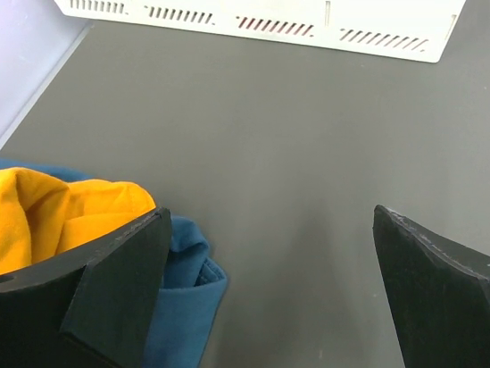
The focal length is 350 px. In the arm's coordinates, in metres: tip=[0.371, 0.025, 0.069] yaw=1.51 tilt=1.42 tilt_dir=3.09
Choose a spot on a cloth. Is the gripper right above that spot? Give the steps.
Cloth: pixel (178, 322)
Going straight down, the gripper lands at: (277, 255)
Gap right in the image ~ -0.045 m
Gap up in the image ~ -0.038 m
Image right, in the arm's axes = (cos(yaw), sin(yaw)) = (cos(1.51), sin(1.51)) = (0.061, 0.998)
Image up, in the arm's axes = (-sin(yaw), cos(yaw)) = (-0.998, 0.061)
Move = gap right * image right + gap up * image up = -0.045 * (0.061, 0.998) + (-0.038) * (-0.998, 0.061) = (0.035, -0.047) m
Target = tip + move = (0.371, 0.025) + (0.035, -0.047) = (0.406, -0.022) m
Distance to move = sqrt(0.035**2 + (-0.047)**2) = 0.059 m
Lined up (within 0.02 m)? 0.059 >= 0.02, so no
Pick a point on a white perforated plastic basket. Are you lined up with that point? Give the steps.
White perforated plastic basket: pixel (394, 6)
Going straight down, the gripper lands at: (277, 255)
Gap right in the image ~ 0.079 m
Gap up in the image ~ 0.146 m
Image right, in the arm's axes = (cos(yaw), sin(yaw)) = (cos(1.51), sin(1.51)) = (0.061, 0.998)
Image up, in the arm's axes = (-sin(yaw), cos(yaw)) = (-0.998, 0.061)
Move = gap right * image right + gap up * image up = 0.079 * (0.061, 0.998) + 0.146 * (-0.998, 0.061) = (-0.141, 0.088) m
Target = tip + move = (0.371, 0.025) + (-0.141, 0.088) = (0.230, 0.113) m
Distance to move = sqrt((-0.141)**2 + 0.088**2) = 0.166 m
Lined up (within 0.02 m)? 0.166 >= 0.02, so no
